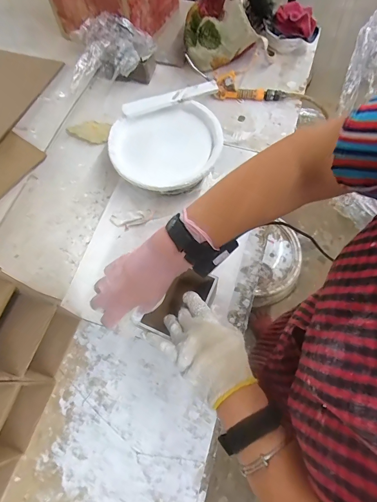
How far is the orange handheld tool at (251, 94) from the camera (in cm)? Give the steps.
Edges: (214, 94), (287, 97)
Real size parallel to the image plane ≈ 17.6 cm
Size in the image = √((287 − 214)² + (97 − 94)²) = 73 px
Focal length ≈ 310 px
Distance = focal length × real size ÷ size in the image = 310 × 17.6 ÷ 73 = 74.7 cm
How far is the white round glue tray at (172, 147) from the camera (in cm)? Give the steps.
Edges: (107, 144), (223, 144)
Real size parallel to the image plane ≈ 23.3 cm
Size in the image = 223 − 107 = 116 px
Distance = focal length × real size ÷ size in the image = 310 × 23.3 ÷ 116 = 62.3 cm
